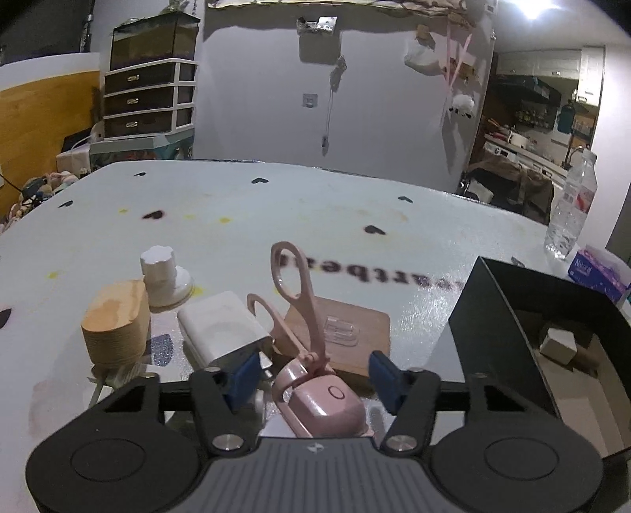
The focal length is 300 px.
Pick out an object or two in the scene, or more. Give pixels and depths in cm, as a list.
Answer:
- pale table (355, 205): 42.0 cm
- pink case (335, 403): 13.4 cm
- white rectangular block (223, 330): 16.7 cm

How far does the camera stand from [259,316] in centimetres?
22.0

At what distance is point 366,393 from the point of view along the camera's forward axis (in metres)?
0.176

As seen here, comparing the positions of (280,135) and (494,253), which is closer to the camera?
(494,253)

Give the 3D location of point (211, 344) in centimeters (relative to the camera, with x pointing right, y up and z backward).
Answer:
(-5.8, -3.2, -15.7)

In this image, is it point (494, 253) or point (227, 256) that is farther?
point (494, 253)

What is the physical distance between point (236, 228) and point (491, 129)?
322.9cm

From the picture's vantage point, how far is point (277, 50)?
811 millimetres

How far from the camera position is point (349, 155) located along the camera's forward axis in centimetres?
104.5

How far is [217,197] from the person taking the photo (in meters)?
0.391

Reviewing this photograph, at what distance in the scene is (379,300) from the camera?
0.826ft

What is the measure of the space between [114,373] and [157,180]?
16.34 inches

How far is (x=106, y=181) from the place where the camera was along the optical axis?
17.13 inches

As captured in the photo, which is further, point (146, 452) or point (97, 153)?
point (97, 153)

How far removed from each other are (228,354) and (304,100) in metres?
1.069

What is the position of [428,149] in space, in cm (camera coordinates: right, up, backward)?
(44.1, 53.9, -99.7)

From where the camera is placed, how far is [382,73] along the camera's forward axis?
0.839 m

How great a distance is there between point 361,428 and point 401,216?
0.346 meters
